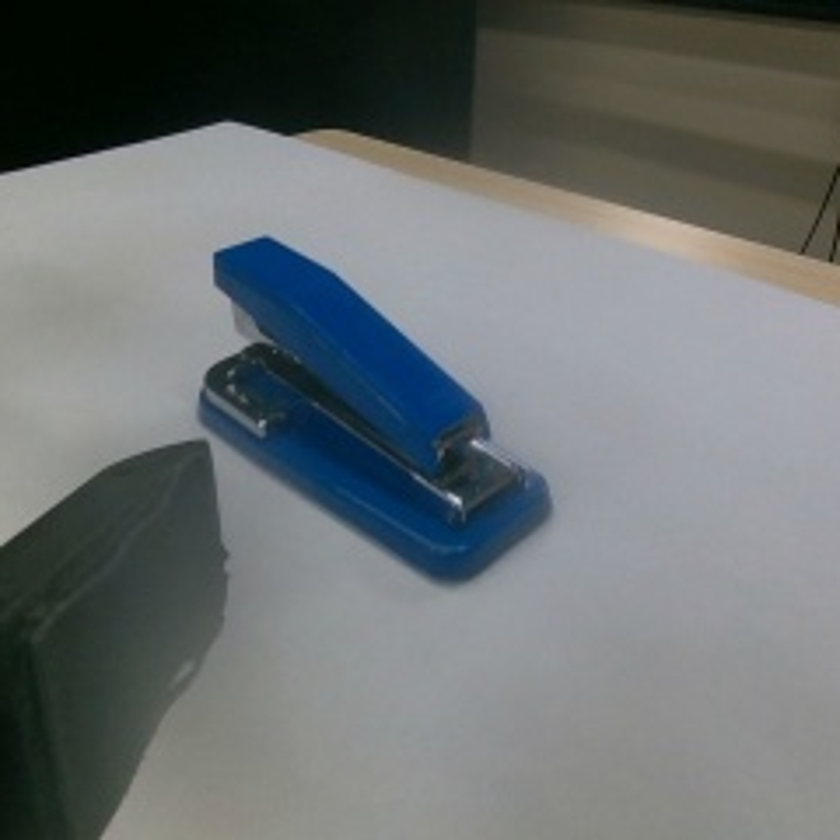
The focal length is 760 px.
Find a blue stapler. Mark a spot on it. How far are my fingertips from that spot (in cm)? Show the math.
Where the fingertips would meet: at (559, 463), depth ≈ 11.2 cm
Blue stapler: at (334, 400), depth ≈ 24.2 cm
Forward = object depth − fingertip depth = 24.2 − 11.2 = 13.0 cm
Right of the fingertips ≈ -6.1 cm
Down from the fingertips ≈ -1.2 cm
Total distance = √(forward² + right² + down²) = √(13.0² + (-6.1)² + (-1.2)²) = 14.4 cm
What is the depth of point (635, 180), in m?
1.568
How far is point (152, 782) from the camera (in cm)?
16.5
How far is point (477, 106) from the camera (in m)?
1.700
